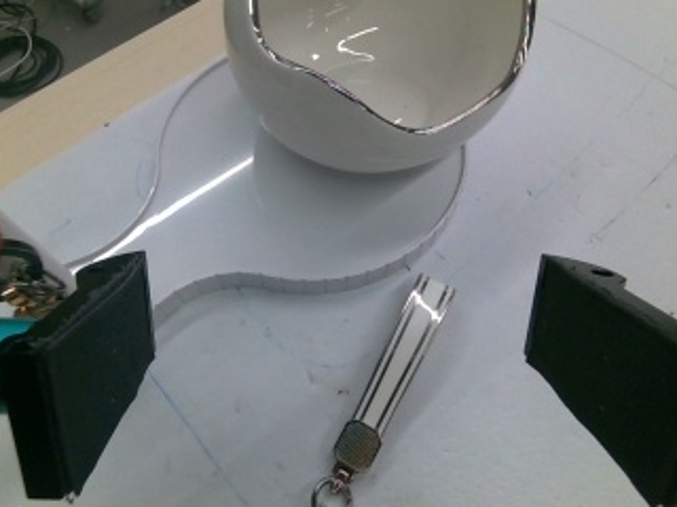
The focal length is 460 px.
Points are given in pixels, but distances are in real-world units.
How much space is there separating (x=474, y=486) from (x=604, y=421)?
128 millimetres

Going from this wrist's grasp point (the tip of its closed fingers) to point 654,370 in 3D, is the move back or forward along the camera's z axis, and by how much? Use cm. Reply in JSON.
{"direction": "back", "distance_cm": 4.2}

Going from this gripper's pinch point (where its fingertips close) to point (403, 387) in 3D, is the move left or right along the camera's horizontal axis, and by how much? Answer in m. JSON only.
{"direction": "right", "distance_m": 0.029}

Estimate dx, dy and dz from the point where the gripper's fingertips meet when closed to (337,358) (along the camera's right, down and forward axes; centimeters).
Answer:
(0.1, 4.1, 9.8)

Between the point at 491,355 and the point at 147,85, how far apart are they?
0.274m

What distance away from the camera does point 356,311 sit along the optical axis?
0.730 feet

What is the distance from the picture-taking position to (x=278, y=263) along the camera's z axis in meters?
0.218

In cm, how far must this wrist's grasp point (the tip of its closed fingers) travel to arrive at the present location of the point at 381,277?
11.8

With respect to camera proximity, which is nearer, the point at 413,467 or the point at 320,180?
the point at 413,467

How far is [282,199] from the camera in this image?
0.233 meters

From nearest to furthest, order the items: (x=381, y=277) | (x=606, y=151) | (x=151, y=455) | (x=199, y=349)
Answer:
1. (x=151, y=455)
2. (x=199, y=349)
3. (x=381, y=277)
4. (x=606, y=151)

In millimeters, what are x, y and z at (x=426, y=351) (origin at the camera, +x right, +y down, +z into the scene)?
(39, 44, 210)

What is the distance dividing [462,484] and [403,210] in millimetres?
125

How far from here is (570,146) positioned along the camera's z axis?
0.899 ft

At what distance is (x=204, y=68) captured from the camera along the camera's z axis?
0.915 ft

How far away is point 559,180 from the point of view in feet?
0.863

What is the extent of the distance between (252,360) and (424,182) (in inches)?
4.90

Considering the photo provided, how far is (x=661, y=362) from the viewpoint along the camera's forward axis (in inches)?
2.80

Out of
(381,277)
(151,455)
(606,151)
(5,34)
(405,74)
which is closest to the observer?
(151,455)

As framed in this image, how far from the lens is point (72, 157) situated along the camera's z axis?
9.98 inches

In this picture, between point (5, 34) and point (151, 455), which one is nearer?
point (151, 455)

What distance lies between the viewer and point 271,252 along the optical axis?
22.0 cm

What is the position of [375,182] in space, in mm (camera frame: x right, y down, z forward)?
(19, -37, 241)

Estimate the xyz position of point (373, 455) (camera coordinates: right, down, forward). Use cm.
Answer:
(1.4, 8.2, 18.7)

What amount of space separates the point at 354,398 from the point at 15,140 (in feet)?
0.887

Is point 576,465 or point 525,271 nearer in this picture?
point 576,465

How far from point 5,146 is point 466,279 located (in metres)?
0.296
